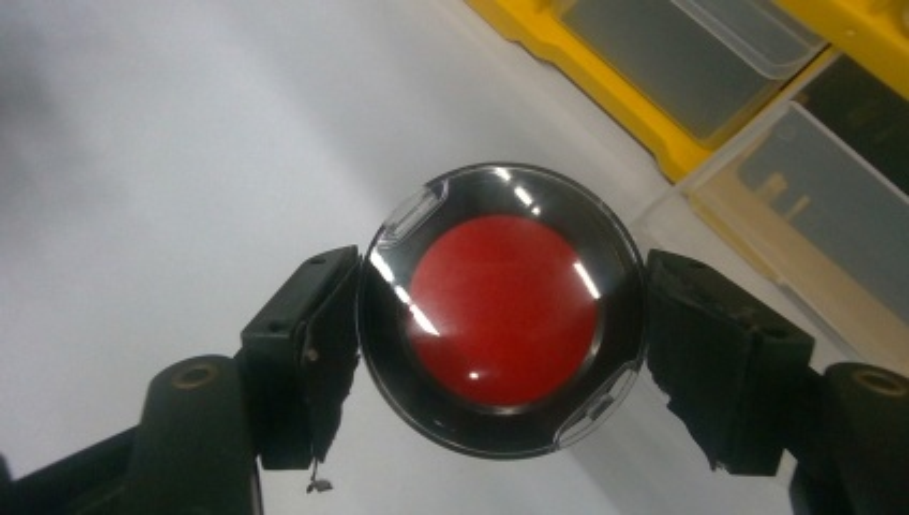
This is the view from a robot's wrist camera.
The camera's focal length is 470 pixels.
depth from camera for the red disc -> Approximately 0.082 m
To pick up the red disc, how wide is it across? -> Approximately 0.034 m
